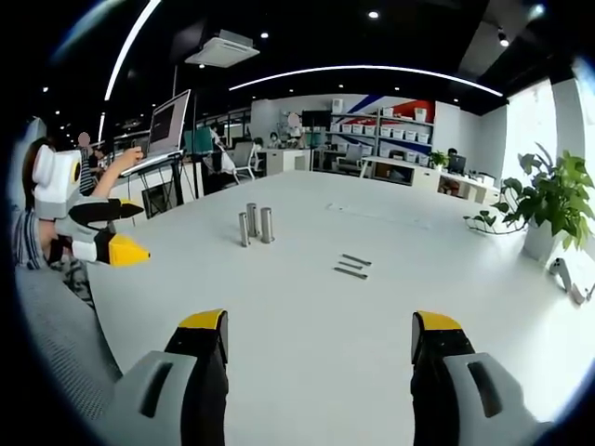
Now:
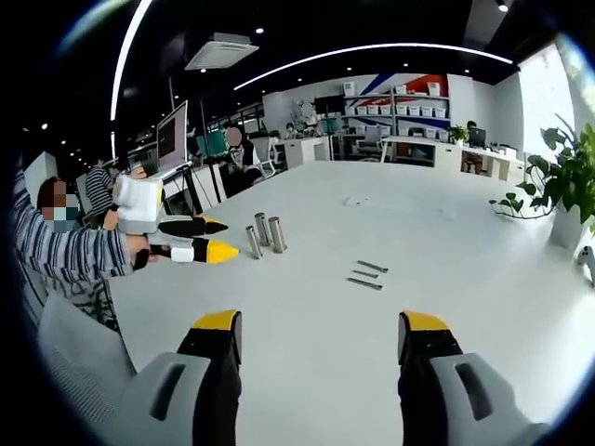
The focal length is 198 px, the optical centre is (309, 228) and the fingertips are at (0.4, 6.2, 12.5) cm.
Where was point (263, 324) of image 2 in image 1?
[252, 306]
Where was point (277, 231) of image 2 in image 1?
[267, 222]
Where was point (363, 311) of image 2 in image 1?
[351, 296]
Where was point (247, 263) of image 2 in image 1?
[235, 250]
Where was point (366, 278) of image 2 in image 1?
[351, 268]
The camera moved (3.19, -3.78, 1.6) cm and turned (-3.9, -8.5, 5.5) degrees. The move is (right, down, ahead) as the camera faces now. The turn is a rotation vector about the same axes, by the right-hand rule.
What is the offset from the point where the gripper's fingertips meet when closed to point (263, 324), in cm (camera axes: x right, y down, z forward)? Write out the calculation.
In image 1: (252, 306)
Lens distortion: too large to triangulate
Estimated depth ≈ 22.4 cm
Right of the camera ≈ -5.8 cm
Down from the camera ≈ 12.2 cm
From the fingertips = (right, down, depth) − fingertips = (-5.8, 12.2, 22.4) − (0.4, 6.2, 12.5) = (-6.2, 6.0, 9.9) cm
Between the fingers? no
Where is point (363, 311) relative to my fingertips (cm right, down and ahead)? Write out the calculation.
In image 1: (351, 296)
Lens distortion: too large to triangulate
Estimated depth ≈ 22.5 cm
Right of the camera ≈ 6.8 cm
Down from the camera ≈ 10.4 cm
From the fingertips = (right, down, depth) − fingertips = (6.8, 10.4, 22.5) − (0.4, 6.2, 12.5) = (6.4, 4.2, 10.0) cm
Between the fingers? no
